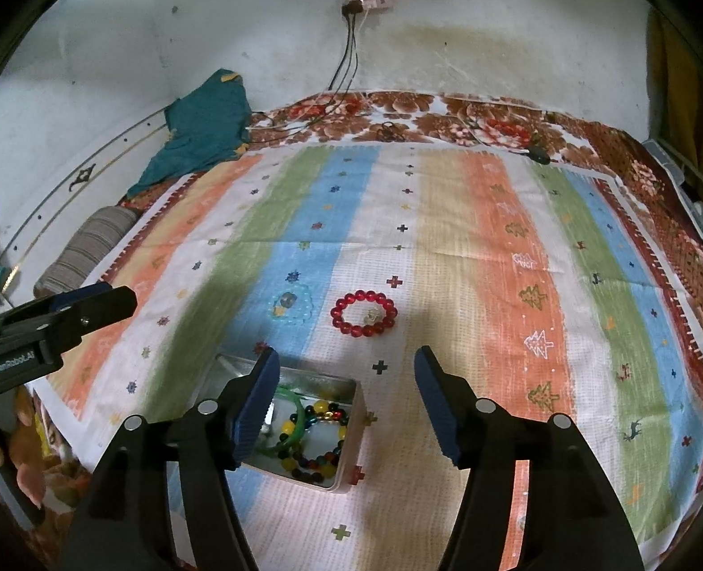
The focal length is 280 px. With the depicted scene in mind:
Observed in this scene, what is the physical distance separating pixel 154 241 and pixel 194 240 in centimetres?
15.1

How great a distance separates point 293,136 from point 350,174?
14.37 inches

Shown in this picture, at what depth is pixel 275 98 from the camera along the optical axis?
0.88m

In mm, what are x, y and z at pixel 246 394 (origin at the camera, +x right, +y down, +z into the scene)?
(-35, 36, 80)

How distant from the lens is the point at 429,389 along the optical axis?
0.10 metres

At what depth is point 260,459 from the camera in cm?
21.9

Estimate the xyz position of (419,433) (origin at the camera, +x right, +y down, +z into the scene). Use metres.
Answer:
(0.063, 0.137, 0.224)

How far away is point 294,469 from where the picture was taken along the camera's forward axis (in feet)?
0.69

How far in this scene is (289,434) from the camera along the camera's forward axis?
0.24 meters

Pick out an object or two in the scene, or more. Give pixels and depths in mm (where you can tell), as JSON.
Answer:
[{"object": "striped bedspread", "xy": [486, 263], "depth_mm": 346}, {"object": "rectangular metal tin", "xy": [338, 479], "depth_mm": 153}, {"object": "red bead bracelet", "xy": [364, 313]}, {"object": "pale blue bead bracelet", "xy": [291, 303]}]

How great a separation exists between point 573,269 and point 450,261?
8.24 inches

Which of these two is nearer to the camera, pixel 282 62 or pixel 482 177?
pixel 482 177

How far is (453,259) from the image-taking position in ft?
1.17

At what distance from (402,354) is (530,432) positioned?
0.22 m

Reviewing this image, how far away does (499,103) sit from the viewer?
2.230 feet

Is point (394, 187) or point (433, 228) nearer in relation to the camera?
point (433, 228)

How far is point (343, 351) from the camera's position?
0.30 metres
